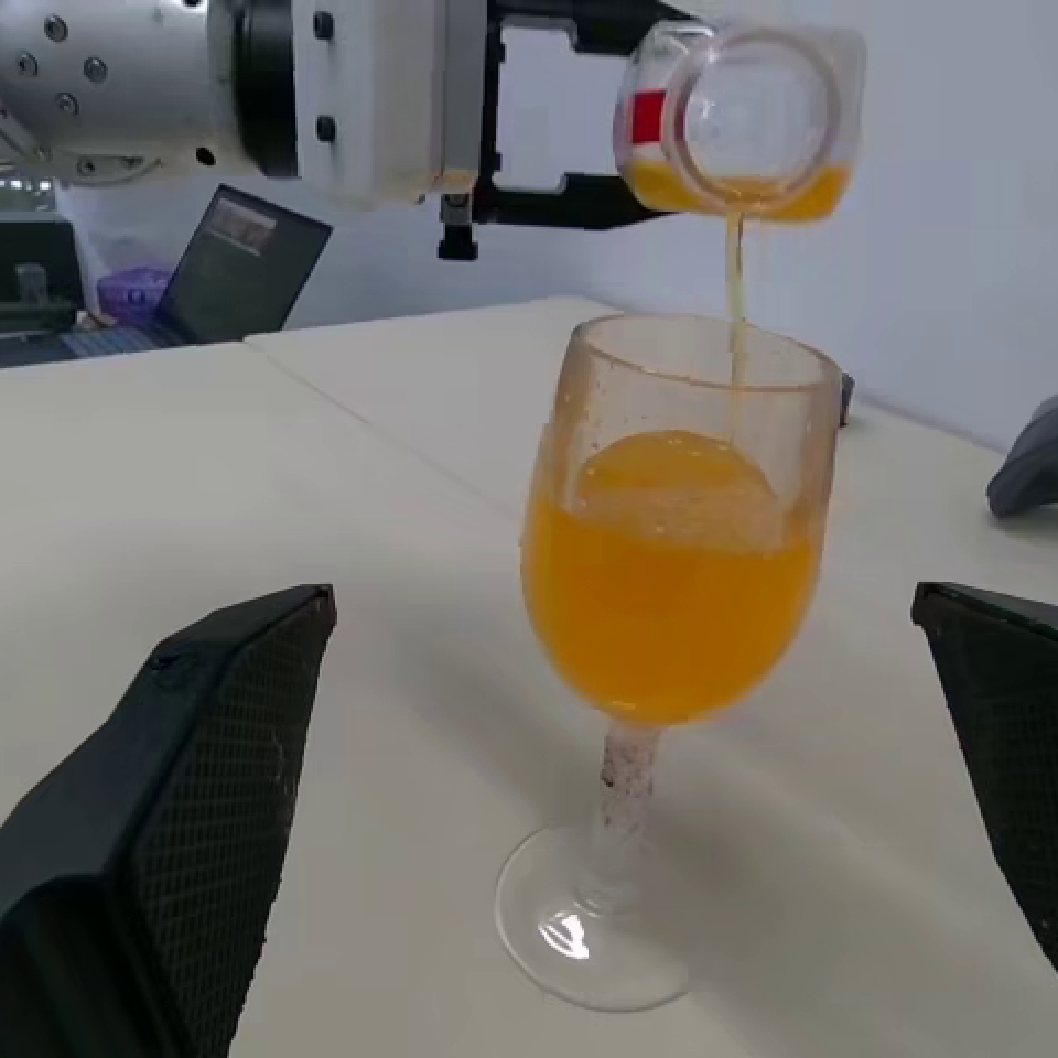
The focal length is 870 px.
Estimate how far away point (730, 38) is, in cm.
17.3
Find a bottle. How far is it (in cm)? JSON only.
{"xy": [737, 115], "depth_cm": 17.8}
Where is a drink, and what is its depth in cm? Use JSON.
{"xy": [673, 571], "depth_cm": 17.7}
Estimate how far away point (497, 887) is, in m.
0.259
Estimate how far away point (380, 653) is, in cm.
35.2
